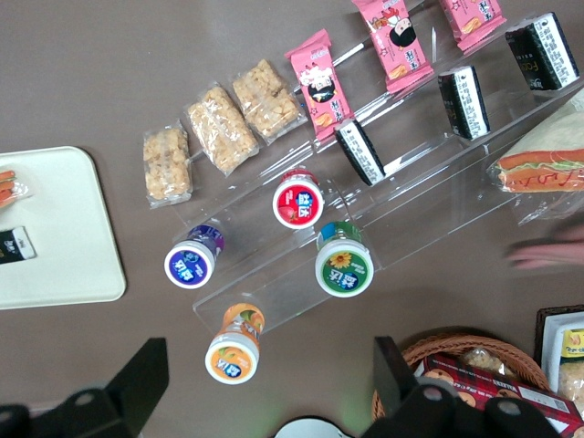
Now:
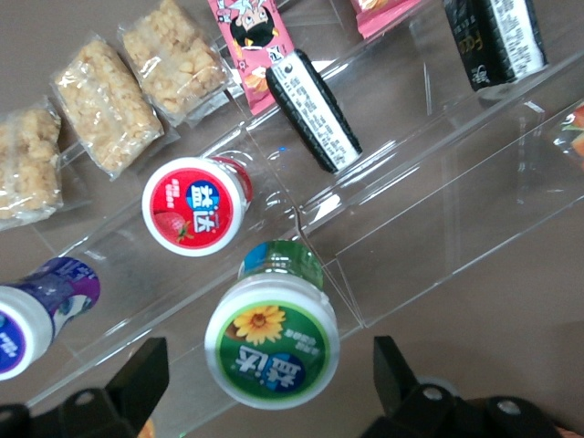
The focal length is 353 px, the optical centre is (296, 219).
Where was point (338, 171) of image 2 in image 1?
[372, 184]
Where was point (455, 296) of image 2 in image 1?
[442, 257]
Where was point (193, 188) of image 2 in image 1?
[300, 195]
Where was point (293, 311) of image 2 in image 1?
[355, 255]
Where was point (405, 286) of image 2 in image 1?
[408, 249]
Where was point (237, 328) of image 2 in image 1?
[331, 261]
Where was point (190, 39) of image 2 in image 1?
[278, 89]
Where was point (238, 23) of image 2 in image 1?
[313, 86]
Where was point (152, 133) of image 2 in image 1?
[254, 150]
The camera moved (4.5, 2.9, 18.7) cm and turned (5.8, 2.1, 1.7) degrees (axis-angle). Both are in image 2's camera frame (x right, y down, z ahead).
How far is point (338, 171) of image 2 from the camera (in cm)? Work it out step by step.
Same point in image 1: (372, 184)
Lens distortion: small
Without the rotation = (372, 184) rotated by (-5.8, -2.1, -1.7) degrees = (358, 218)
Shift in y = 218 - 171 = 47 px
Pixels from centre = 218 - 219 = -1 px
Depth = (focal length * move down - pixels from centre * move ahead) / shift = (353 * 2.9 - (-1) * 18.7) / 47 = (1023.7 - (-18.7)) / 47 = 1042.4 / 47 = 22.2 cm
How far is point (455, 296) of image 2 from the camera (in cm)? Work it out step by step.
Same point in image 1: (442, 257)
Lens distortion: small
Without the rotation = (442, 257) rotated by (-5.8, -2.1, -1.7) degrees = (431, 289)
Shift in x = 431 - 455 = -24 px
Pixels from centre = 431 - 296 = 135 px
Depth = (focal length * move right - pixels from centre * move ahead) / shift = (353 * 4.5 - 135 * 18.7) / (-24) = (1588.5 - 2524.5) / (-24) = -936 / (-24) = 39.0 cm
